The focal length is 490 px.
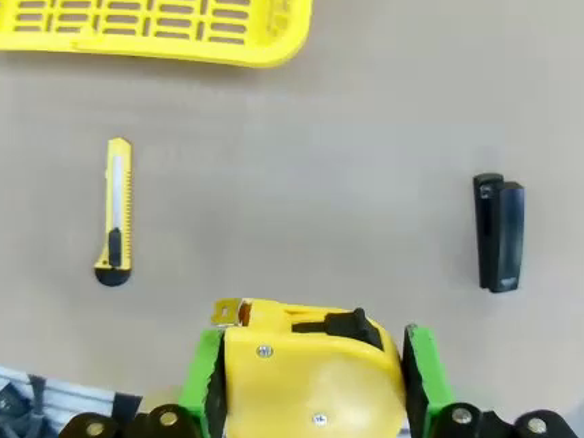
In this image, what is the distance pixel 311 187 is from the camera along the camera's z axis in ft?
1.55

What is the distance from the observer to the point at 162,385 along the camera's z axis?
492mm

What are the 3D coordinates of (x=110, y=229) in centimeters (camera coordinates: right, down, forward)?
(-17.6, 1.1, 46.0)

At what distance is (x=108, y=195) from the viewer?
0.46 meters

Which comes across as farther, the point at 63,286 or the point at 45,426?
the point at 45,426

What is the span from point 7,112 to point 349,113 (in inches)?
13.86

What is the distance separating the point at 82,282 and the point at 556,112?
1.750 feet

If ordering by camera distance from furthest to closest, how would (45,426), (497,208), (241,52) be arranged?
(45,426) → (497,208) → (241,52)

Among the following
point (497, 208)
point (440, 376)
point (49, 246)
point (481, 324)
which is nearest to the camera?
point (440, 376)

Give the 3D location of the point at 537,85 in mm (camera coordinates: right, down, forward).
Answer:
(262, -143, 472)

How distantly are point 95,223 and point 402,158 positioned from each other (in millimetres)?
310

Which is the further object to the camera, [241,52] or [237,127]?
[237,127]

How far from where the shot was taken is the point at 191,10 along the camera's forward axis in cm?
44.2

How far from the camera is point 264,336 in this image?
0.13 meters

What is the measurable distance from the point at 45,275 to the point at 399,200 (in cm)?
37.1

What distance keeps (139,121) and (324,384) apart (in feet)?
1.28

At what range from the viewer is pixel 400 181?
47.7 centimetres

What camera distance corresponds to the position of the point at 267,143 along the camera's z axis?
1.527ft

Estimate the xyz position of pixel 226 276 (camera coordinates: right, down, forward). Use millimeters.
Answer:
(-64, 57, 481)

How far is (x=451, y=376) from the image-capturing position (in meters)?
0.51

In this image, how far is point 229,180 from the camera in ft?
1.54

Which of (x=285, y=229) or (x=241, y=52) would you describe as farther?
(x=285, y=229)

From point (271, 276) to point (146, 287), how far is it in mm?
126
